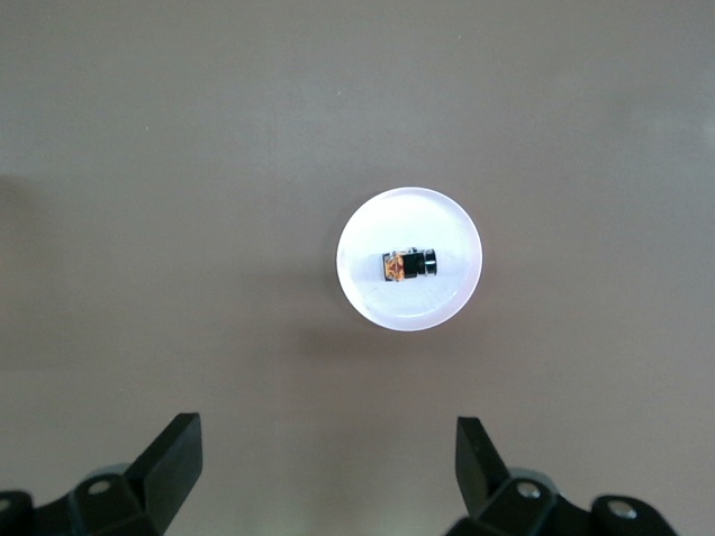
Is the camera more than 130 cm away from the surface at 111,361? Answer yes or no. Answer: No.
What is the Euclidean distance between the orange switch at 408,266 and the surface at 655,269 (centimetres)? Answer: ~34.2 cm.
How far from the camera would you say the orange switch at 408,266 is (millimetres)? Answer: ~543 mm.
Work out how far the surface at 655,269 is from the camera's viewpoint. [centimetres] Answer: ~58.0 cm.
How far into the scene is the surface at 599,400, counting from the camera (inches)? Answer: ~24.0 in.
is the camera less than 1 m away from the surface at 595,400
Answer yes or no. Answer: Yes.
